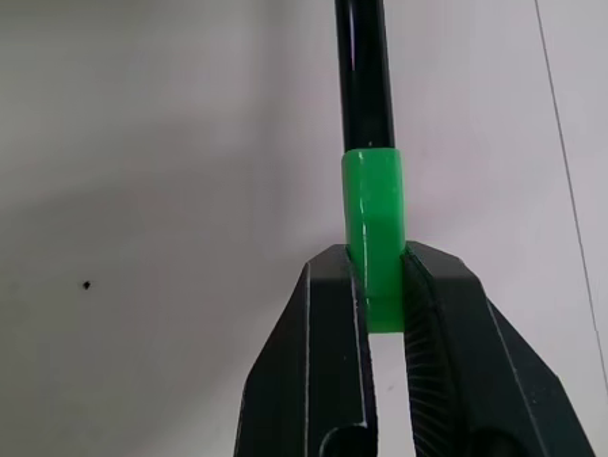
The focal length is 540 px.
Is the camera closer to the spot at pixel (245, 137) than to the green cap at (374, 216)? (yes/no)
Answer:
no
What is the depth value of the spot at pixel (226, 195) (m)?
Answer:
0.143 metres
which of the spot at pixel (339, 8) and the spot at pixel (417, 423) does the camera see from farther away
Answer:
the spot at pixel (339, 8)
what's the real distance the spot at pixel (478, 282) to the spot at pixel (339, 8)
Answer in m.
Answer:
0.064 metres
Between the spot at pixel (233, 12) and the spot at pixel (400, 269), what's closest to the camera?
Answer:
the spot at pixel (400, 269)
